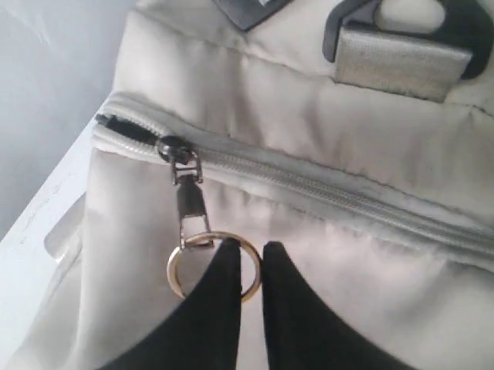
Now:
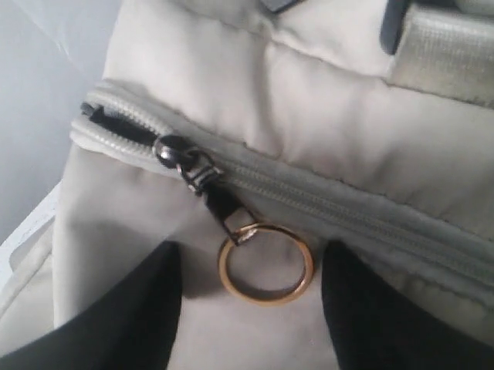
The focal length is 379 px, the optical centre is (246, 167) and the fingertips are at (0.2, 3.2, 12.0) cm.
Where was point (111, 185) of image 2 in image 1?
[123, 178]
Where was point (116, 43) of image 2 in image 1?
[120, 61]
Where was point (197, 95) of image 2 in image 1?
[188, 99]
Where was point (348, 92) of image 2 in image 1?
[305, 89]
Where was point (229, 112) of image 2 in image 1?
[214, 111]
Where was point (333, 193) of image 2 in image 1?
[303, 170]
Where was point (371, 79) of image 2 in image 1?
[322, 78]
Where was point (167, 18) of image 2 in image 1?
[162, 40]
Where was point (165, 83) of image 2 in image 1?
[162, 91]
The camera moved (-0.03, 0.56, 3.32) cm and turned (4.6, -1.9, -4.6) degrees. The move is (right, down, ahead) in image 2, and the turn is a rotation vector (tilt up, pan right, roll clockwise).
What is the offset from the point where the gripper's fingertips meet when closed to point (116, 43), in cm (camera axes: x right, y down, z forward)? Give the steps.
In image 1: (120, 61)
Lens distortion: small
Without the rotation = (120, 61) rotated by (-4.6, 1.9, 4.6) degrees = (144, 85)
Disparity in y = 85 - 43 = 42 px
Pixels from centre = 85 - 167 = -82 px
Depth = (focal length × move down - pixels from centre × move ahead) / disparity = (379 × 0.56 - (-82) × 3.32) / 42 = (212.24 - (-272.24)) / 42 = 484.48 / 42 = 11.5 cm
Right of the camera = (x - centre x) × depth / focal length = (116 - 246) × 11.5 / 379 = -3.9 cm
Down from the camera = (y - centre y) × depth / focal length = (43 - 167) × 11.5 / 379 = -3.8 cm
From the fingertips = (right, down, depth) - fingertips = (-3.9, -3.8, 11.5) - (0.2, 3.2, 12.0) = (-4.1, -7.0, -0.5) cm
Would closing now pinch that exact spot? no
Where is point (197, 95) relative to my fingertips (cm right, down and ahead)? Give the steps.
In image 1: (188, 99)
Lens distortion: small
Without the rotation = (188, 99) rotated by (-4.6, 1.9, 4.6) degrees = (206, 126)
Disparity in y = 126 - 95 = 31 px
Pixels from centre = 126 - 167 = -41 px
Depth = (focal length × move down - pixels from centre × move ahead) / disparity = (379 × 0.56 - (-41) × 3.32) / 31 = (212.24 - (-136.12)) / 31 = 348.36 / 31 = 11.2 cm
Right of the camera = (x - centre x) × depth / focal length = (197 - 246) × 11.2 / 379 = -1.4 cm
Down from the camera = (y - centre y) × depth / focal length = (95 - 167) × 11.2 / 379 = -2.1 cm
From the fingertips = (right, down, depth) - fingertips = (-1.4, -2.1, 11.2) - (0.2, 3.2, 12.0) = (-1.6, -5.3, -0.8) cm
Would closing now pinch that exact spot? no
